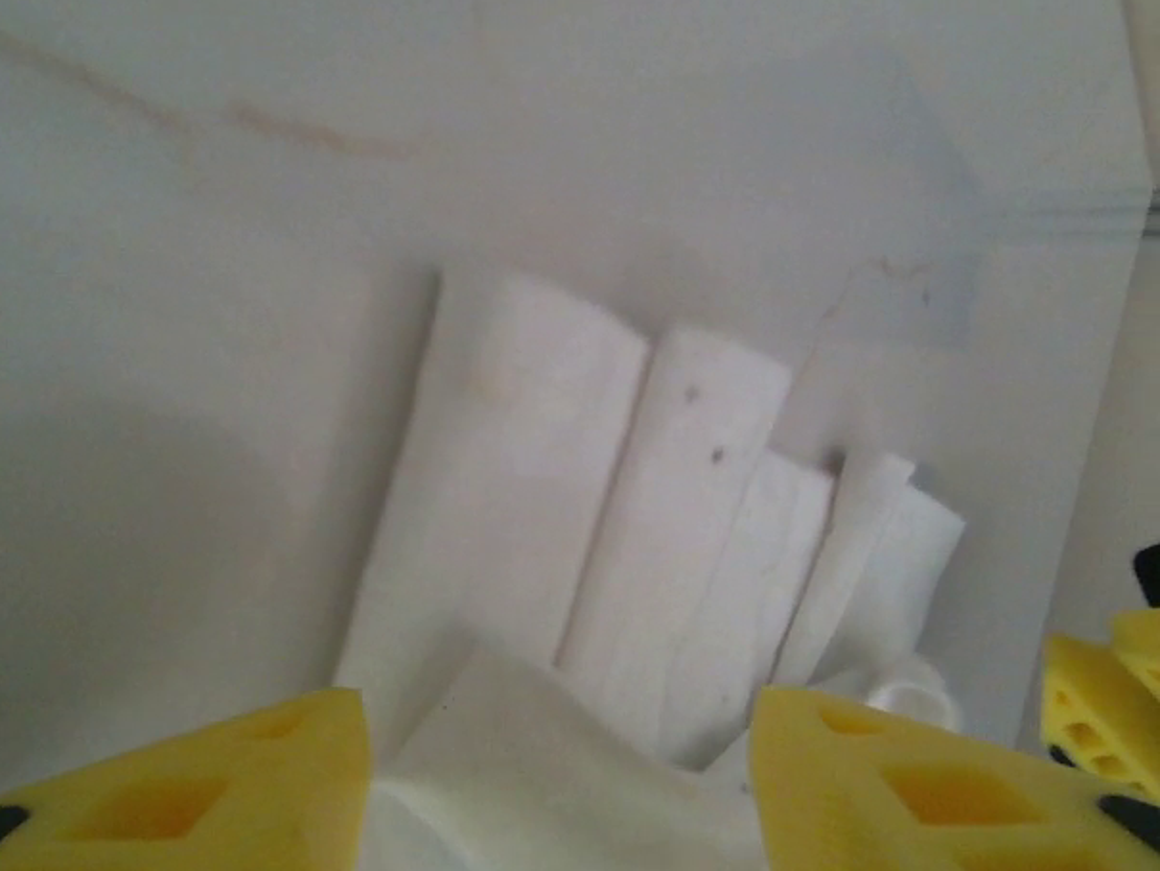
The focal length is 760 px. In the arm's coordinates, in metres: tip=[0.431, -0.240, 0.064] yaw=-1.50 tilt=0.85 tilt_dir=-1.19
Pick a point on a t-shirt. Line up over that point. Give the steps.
T-shirt: at (583, 540)
Where the gripper would land: (378, 629)
Gap right in the picture ~ 0.048 m
Gap up in the picture ~ 0.003 m
Picture right, in the arm's axes = (cos(yaw), sin(yaw)) = (cos(-1.50), sin(-1.50)) = (0.071, -0.997)
Picture up, in the arm's axes = (-sin(yaw), cos(yaw)) = (0.997, 0.071)
Move = gap right * picture right + gap up * picture up = 0.048 * (0.071, -0.997) + 0.003 * (0.997, 0.071) = (0.006, -0.048) m
New position = tip + move = (0.431, -0.240) + (0.006, -0.048) = (0.437, -0.288) m
Length of the move = sqrt(0.006**2 + (-0.048)**2) = 0.048 m
Lined up already (within 0.02 m)? 0.048 >= 0.02, so no
